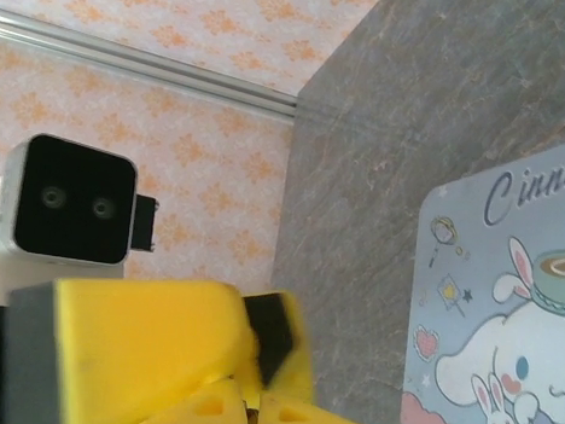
In the depth comparison of the spot at pixel [1, 292] and the spot at pixel [279, 152], the closer one is the spot at pixel [1, 292].
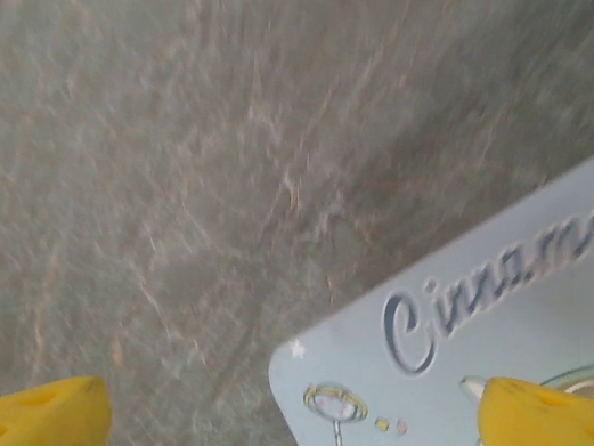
In the depth comparison of the spot at pixel [193, 305] and the spot at pixel [8, 220], the closer one is the spot at pixel [193, 305].
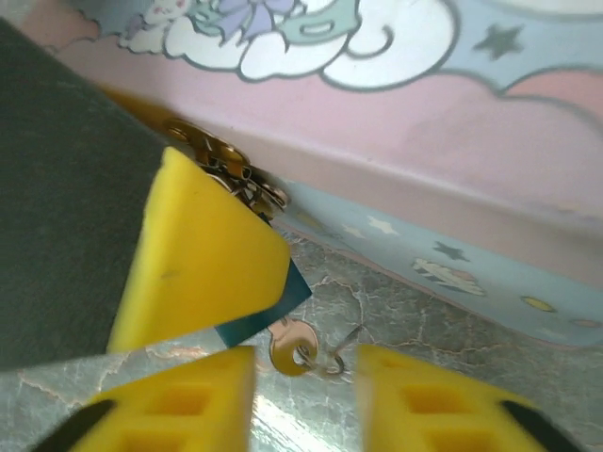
In the depth comparison of the spot at pixel [49, 426] and the spot at pixel [235, 368], the closer one is the spot at pixel [235, 368].
